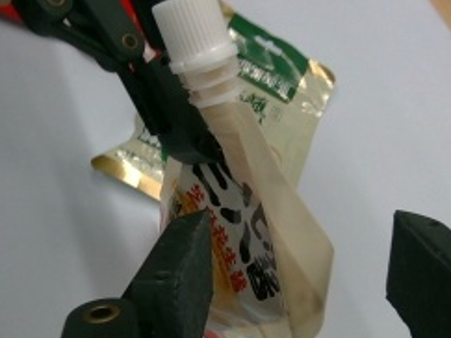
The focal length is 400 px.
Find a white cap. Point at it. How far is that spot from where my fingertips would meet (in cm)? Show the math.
Where the fingertips would meet: at (298, 238), depth: about 11.2 cm
White cap: at (190, 17), depth: about 10.6 cm
Forward = object depth - fingertip depth = 10.6 - 11.2 = -0.6 cm
Right of the fingertips: about -2.9 cm
Down from the fingertips: about -5.9 cm
Total distance = sqrt(forward^2 + right^2 + down^2) = sqrt((-0.6)^2 + (-2.9)^2 + (-5.9)^2) = 6.6 cm
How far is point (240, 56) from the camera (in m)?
0.320
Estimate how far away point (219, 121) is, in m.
0.098
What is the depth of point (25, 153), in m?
0.240
